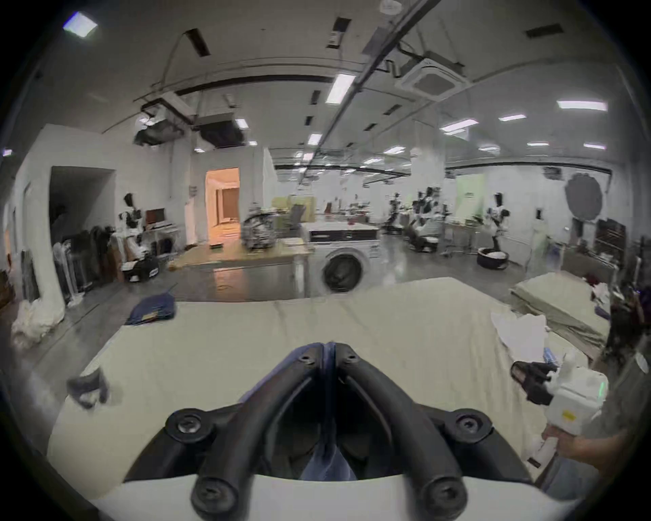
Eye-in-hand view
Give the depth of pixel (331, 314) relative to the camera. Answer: about 83.5 cm
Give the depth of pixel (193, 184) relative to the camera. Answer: about 489.5 cm
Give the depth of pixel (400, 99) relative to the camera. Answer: about 507.0 cm
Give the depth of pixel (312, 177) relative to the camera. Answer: about 730.2 cm
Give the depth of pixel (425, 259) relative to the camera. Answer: about 371.6 cm
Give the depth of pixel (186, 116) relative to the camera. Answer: about 319.2 cm
